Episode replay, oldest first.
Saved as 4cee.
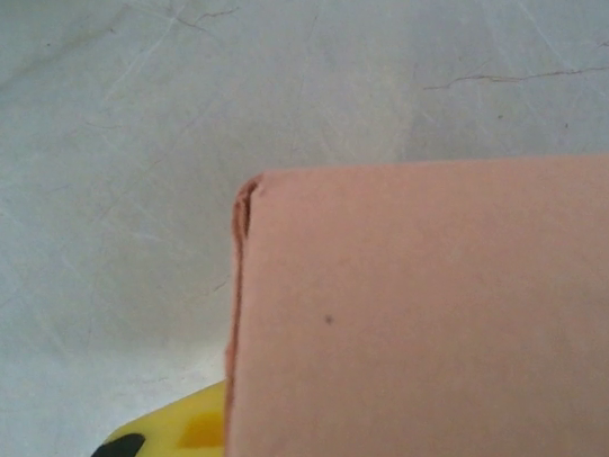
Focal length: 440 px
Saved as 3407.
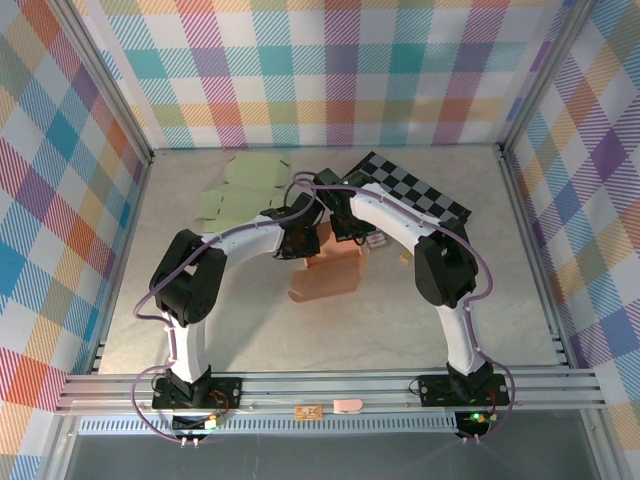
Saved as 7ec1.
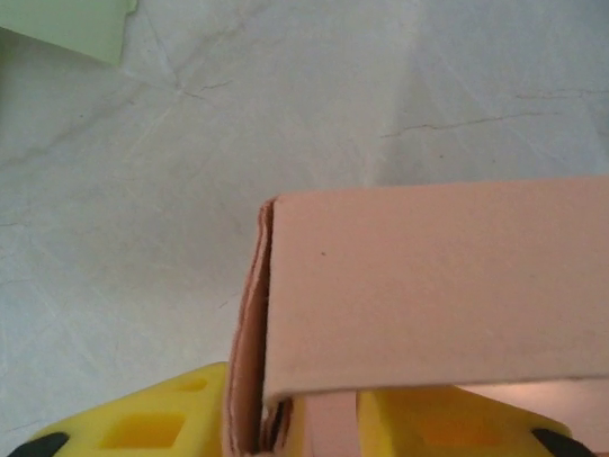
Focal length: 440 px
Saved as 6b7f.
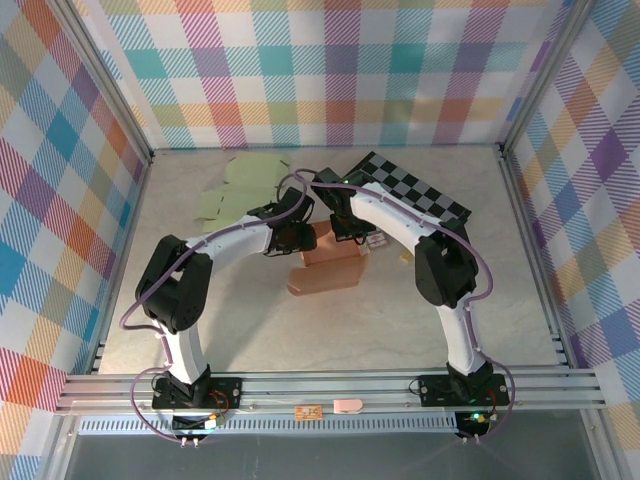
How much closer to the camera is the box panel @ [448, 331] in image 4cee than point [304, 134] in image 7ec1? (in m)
0.087 m
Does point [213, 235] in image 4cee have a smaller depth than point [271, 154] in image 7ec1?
yep
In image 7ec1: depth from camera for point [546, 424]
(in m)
0.066 m
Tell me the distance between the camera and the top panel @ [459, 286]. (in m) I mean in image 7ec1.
0.063 m
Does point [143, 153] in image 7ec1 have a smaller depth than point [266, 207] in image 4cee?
nope
